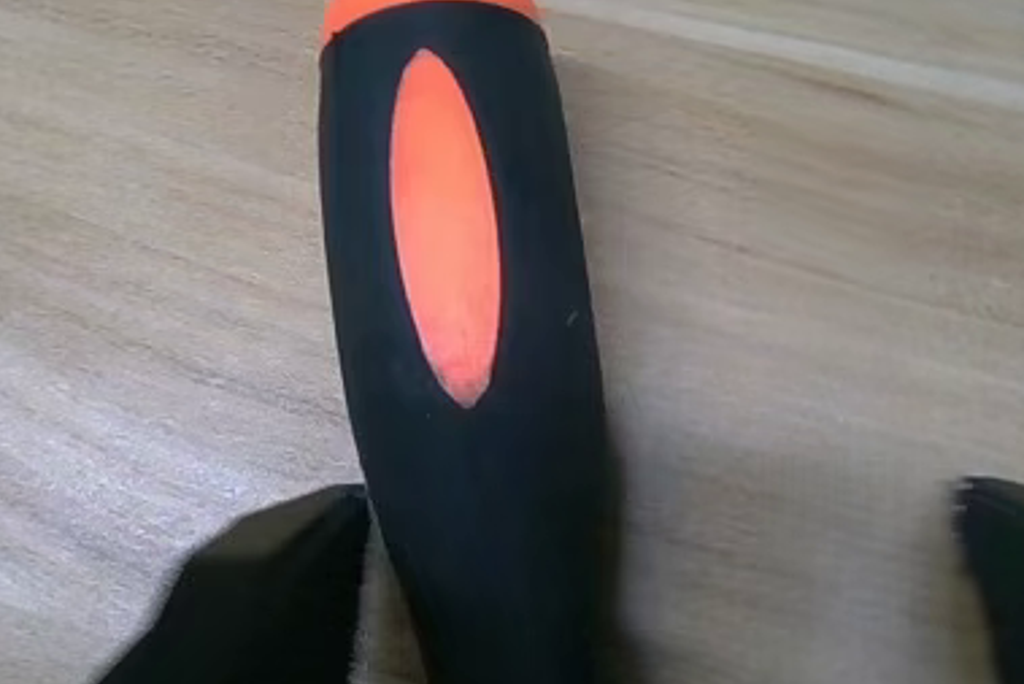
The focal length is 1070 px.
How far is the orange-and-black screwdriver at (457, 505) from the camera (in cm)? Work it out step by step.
Actual size ≈ 2.1 cm
Endpoints: (378, 517), (605, 484)
Size in the image = √((605 − 378)² + (517 − 484)²) = 229 px
Depth = focal length × actual size ÷ size in the image = 1070 × 2.1 ÷ 229 = 9.8 cm
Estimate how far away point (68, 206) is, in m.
0.12
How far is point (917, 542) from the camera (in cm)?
10.7
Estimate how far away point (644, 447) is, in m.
0.11
